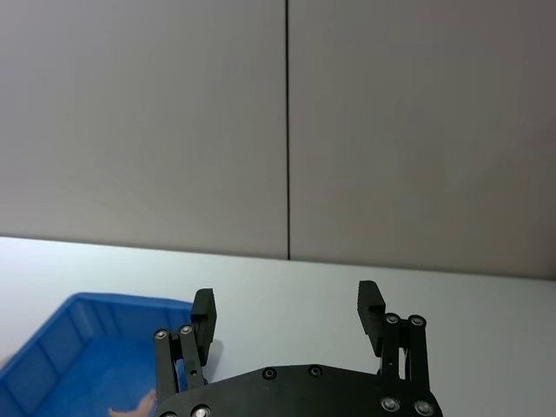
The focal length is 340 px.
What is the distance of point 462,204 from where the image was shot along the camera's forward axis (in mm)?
485

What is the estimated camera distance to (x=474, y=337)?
1.445ft

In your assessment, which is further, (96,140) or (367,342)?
(96,140)

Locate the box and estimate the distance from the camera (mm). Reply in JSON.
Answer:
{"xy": [78, 347], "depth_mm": 418}

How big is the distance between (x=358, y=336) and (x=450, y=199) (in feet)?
0.763

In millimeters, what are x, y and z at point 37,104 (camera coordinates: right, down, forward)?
(-364, -160, 518)

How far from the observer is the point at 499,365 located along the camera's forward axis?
0.406m

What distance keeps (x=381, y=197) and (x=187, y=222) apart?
32.0 cm

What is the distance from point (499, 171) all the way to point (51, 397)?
60.7 centimetres

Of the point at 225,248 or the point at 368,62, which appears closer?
the point at 368,62

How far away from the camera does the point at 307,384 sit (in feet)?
0.352

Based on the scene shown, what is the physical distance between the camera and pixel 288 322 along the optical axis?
46.7cm

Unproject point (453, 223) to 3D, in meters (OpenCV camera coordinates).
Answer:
(0.261, 0.022, 0.503)

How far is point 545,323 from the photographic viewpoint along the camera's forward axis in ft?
1.495

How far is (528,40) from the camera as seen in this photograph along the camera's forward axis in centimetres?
37.7

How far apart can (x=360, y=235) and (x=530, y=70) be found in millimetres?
299

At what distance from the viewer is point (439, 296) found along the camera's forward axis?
0.503m
